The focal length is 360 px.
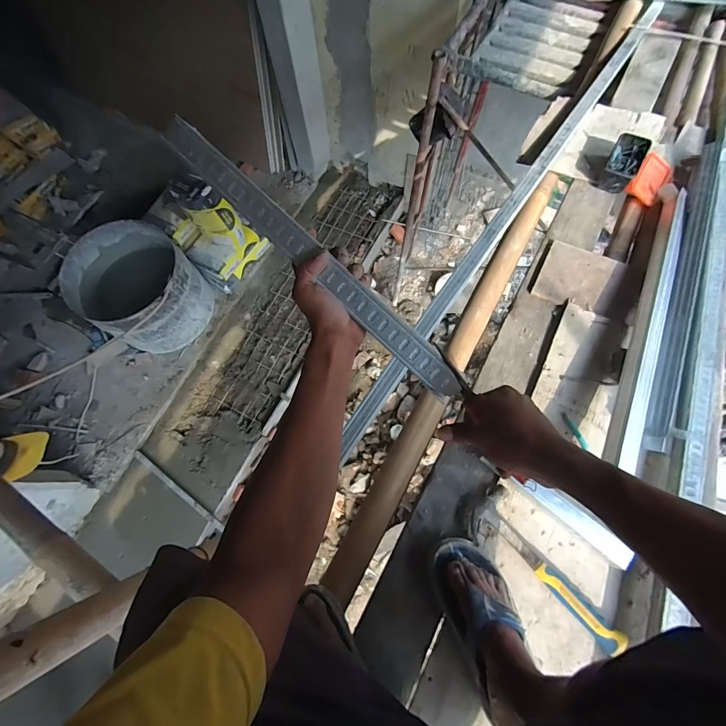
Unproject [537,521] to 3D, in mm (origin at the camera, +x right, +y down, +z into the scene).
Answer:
(314, 286, 644)

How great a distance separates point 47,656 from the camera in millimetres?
497

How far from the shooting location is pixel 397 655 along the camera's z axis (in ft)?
1.927

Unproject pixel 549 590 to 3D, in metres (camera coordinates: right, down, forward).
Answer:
(0.313, 0.383, 0.601)

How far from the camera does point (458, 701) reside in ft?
1.824

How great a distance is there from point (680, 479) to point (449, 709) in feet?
1.768

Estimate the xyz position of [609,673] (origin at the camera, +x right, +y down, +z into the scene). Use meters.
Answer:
(0.211, 0.267, 0.306)

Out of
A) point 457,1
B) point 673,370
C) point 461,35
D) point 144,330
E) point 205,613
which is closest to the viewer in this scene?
point 205,613

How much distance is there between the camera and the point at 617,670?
0.992ft

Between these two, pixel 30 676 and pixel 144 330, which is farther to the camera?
pixel 144 330

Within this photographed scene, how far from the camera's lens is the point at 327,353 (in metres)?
0.388

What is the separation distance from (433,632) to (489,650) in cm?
11.5

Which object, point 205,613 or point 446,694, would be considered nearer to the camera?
point 205,613

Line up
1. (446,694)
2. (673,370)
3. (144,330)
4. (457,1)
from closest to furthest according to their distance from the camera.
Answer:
(446,694)
(673,370)
(457,1)
(144,330)

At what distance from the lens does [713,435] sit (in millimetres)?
655

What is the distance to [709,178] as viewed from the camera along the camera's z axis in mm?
884

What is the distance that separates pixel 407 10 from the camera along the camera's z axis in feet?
6.700

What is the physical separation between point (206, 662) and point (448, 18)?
2.847 meters

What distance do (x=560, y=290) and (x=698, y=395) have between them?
331mm

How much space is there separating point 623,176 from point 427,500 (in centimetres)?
94.6

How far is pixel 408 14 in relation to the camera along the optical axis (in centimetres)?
206.8

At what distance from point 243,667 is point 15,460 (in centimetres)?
130.7

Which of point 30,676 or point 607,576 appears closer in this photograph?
point 30,676
